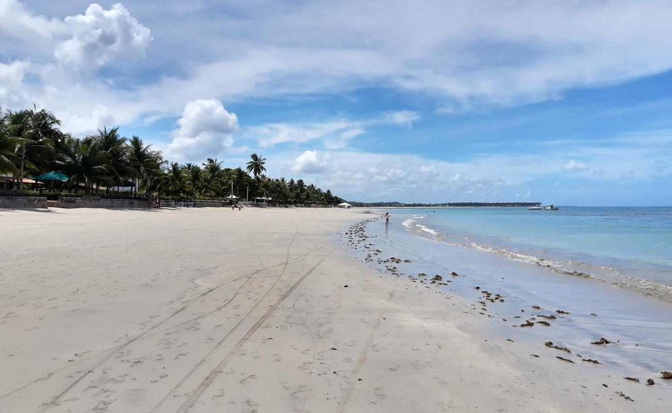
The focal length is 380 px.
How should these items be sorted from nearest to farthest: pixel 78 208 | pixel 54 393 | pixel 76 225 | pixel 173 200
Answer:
1. pixel 54 393
2. pixel 76 225
3. pixel 78 208
4. pixel 173 200

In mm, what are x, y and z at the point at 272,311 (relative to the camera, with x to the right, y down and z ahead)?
(-991, 1646, 5871)

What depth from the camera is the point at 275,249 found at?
13.4m

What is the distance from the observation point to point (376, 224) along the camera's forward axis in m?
40.2

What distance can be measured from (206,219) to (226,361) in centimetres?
3055

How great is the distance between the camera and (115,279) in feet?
24.8

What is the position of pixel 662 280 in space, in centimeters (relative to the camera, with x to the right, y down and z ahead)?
(911, 207, 1047)

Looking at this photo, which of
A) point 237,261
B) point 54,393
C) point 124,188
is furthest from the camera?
point 124,188

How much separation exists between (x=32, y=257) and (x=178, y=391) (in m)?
8.88

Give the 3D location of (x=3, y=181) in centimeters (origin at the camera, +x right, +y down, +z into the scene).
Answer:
(-3562, -268, 4019)

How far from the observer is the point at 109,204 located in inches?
1571

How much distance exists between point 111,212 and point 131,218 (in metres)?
7.33

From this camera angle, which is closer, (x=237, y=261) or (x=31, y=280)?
(x=31, y=280)

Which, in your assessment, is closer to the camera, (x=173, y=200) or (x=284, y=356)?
(x=284, y=356)

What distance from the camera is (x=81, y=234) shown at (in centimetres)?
1521

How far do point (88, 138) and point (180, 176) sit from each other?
18.0 meters

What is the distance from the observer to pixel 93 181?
140 feet

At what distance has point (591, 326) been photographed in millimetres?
5949

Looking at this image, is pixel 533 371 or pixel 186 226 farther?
pixel 186 226

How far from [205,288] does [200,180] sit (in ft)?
230

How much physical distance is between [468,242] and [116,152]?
43652 mm

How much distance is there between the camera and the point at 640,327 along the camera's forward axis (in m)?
6.05

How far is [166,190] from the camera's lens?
61.3 metres
